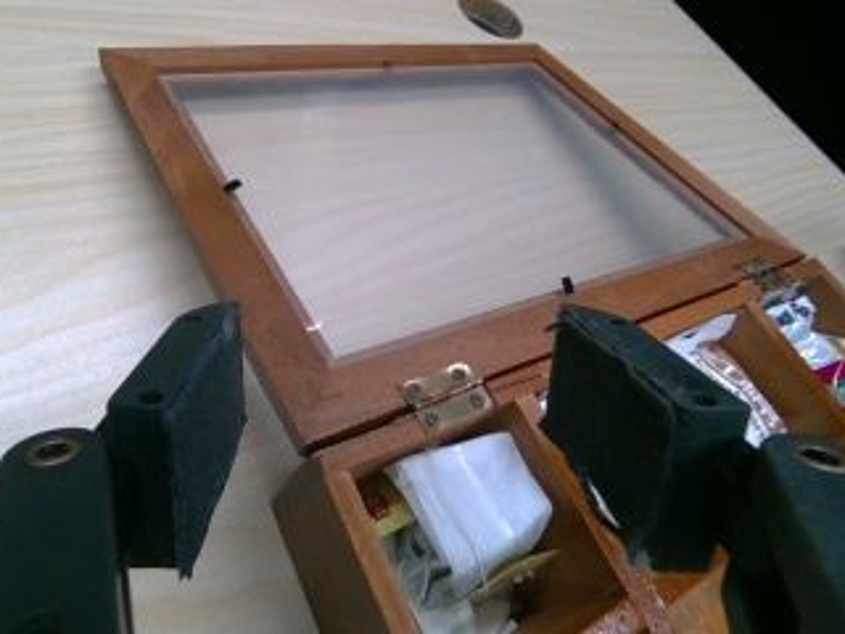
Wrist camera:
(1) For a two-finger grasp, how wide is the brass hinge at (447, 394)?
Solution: ~1.5 centimetres
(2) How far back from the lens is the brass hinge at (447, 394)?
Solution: ~15.9 centimetres
